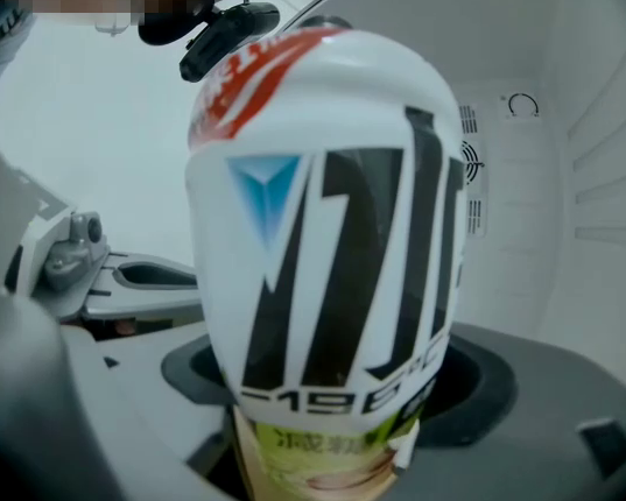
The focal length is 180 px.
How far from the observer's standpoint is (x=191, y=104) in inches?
26.23

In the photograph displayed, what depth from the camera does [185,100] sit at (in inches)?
24.38

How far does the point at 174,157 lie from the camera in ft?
2.250

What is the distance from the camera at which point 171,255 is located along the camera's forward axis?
77.9 centimetres

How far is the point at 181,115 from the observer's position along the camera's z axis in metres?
0.634

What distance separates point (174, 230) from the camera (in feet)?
2.563

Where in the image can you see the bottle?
(332, 238)

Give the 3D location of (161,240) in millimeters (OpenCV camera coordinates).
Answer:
(-729, -28, 707)

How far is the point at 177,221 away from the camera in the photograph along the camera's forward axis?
798 mm

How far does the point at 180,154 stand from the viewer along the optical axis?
0.715m
